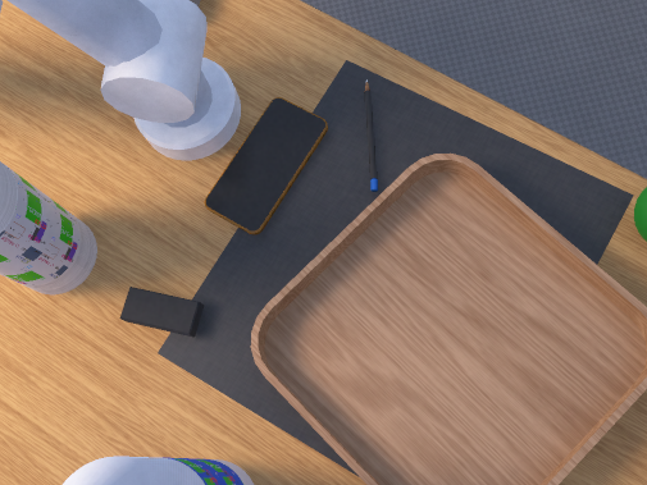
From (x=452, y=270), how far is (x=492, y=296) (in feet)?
0.153

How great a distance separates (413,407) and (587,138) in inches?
49.24

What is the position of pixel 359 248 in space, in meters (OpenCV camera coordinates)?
(0.037, 0.007, 0.714)

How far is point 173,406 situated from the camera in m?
0.691

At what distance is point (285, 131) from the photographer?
2.495 ft

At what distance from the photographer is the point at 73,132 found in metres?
0.803

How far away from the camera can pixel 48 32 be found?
85.0 centimetres

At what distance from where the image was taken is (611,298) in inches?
25.93

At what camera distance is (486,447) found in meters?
0.638

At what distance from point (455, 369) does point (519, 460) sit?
0.334 feet

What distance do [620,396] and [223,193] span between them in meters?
0.445

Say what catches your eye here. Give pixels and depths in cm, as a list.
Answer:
- phone [265,165]: 75.1 cm
- block [162,311]: 70.3 cm

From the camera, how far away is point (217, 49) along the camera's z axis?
81.3 cm

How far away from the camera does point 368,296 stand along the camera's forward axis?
2.287 ft

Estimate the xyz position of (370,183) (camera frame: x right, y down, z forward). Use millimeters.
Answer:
(50, -62, 733)
